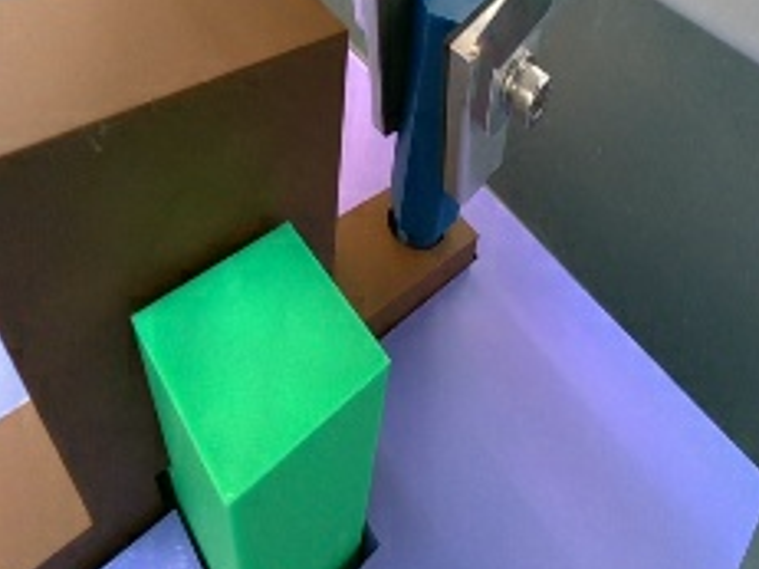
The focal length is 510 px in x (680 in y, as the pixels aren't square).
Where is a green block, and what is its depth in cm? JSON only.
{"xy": [267, 386], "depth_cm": 7.8}
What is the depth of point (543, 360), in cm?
15.8
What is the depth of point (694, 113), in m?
0.212
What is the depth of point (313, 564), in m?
0.103
